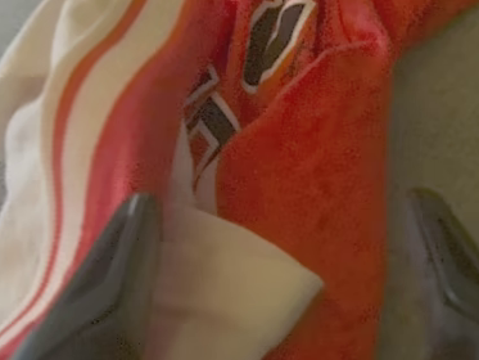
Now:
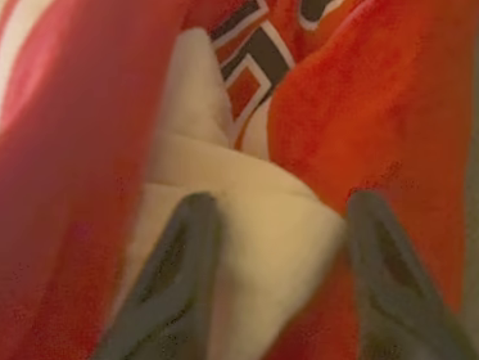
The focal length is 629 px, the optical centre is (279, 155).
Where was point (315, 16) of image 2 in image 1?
[254, 82]
